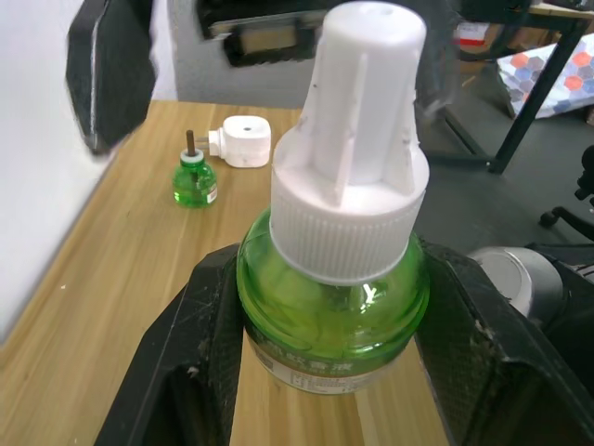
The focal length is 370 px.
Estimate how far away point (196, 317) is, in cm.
6.3
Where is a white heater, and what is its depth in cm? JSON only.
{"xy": [240, 141], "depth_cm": 40.9}
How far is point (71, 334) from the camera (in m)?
0.26
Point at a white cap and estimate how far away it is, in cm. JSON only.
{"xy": [344, 233], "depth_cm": 5.8}
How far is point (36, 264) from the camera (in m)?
0.29
